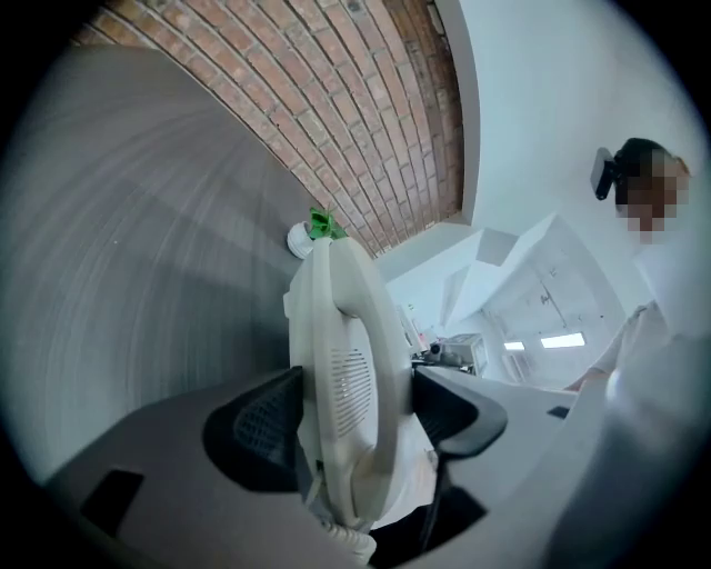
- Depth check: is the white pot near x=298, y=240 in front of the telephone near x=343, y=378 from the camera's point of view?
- no
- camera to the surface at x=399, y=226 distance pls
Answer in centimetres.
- Roughly 88 cm.
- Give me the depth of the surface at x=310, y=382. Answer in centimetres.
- 10 cm.
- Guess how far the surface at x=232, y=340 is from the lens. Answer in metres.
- Looks like 0.11 m.
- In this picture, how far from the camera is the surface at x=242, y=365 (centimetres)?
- It's about 11 cm away.
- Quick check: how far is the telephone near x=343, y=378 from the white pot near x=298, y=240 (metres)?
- They're about 0.20 m apart.
